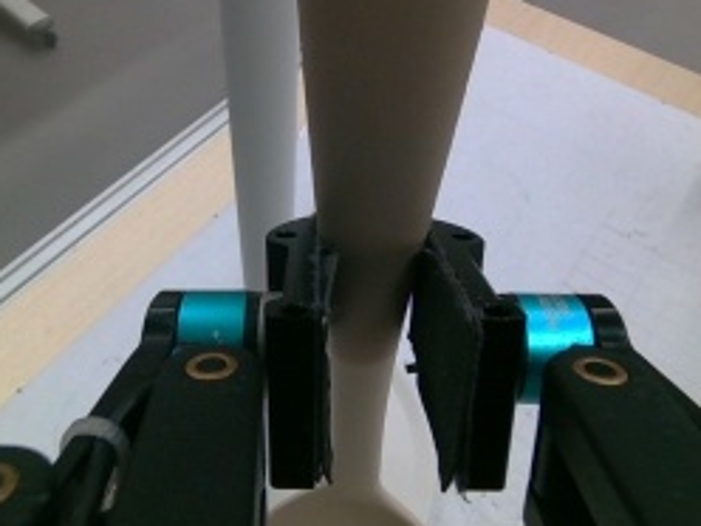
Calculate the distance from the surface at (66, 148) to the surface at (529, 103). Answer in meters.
1.14

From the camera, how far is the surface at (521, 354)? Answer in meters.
0.08

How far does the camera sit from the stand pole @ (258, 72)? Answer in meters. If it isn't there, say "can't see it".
0.15

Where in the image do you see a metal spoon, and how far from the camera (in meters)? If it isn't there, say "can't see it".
can't see it

